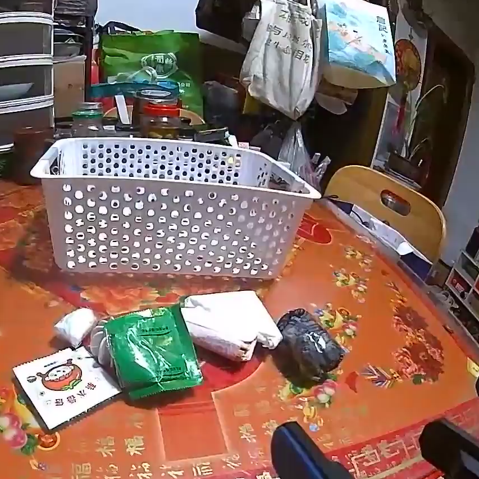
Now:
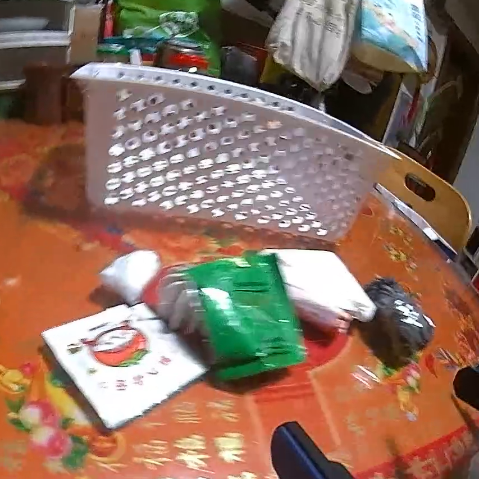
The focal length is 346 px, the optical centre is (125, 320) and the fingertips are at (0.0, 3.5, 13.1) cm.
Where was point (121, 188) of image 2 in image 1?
[77, 256]
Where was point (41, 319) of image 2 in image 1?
[15, 359]
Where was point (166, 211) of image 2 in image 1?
[116, 269]
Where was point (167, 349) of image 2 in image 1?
[93, 378]
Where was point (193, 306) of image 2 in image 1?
[108, 348]
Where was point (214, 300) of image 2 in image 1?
[121, 344]
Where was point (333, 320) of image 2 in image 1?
[235, 351]
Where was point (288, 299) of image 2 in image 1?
[192, 337]
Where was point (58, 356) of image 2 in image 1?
[21, 384]
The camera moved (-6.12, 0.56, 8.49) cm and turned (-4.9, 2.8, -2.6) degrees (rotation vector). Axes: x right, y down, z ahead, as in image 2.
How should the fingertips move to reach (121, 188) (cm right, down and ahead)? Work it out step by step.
Match in image 1: (77, 256)
Lens distortion: small
With the camera's turn undone = (77, 256) rotated by (4.9, -2.8, 2.6) degrees = (62, 222)
Disparity in x = 62 − 121 = -59 px
Pixels from centre = 62 − 125 = -63 px
Depth = (focal length × move right − pixels from centre × move ahead) / disparity = (346 × (-6.12) − (-63) × 8.49) / (-59) = (-2117.52 − (-534.87)) / (-59) = -1582.65 / (-59) = 26.8 cm
Right of the camera ≈ -0.3 cm
Down from the camera ≈ -10.8 cm
Offset = (right, down, depth) − fingertips = (-0.3, -10.8, 26.8) − (0.0, 3.5, 13.1) = (-0.3, -14.3, 13.7) cm
Would closing now pinch that exact spot? no
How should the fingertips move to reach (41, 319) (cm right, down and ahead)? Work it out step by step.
Match in image 1: (15, 359)
Lens distortion: too large to triangulate
Estimated depth ≈ 20.4 cm
Right of the camera ≈ -5.1 cm
Down from the camera ≈ -0.1 cm
Offset = (right, down, depth) − fingertips = (-5.1, -0.1, 20.4) − (0.0, 3.5, 13.1) = (-5.1, -3.6, 7.3) cm
Would closing now pinch that exact spot? no
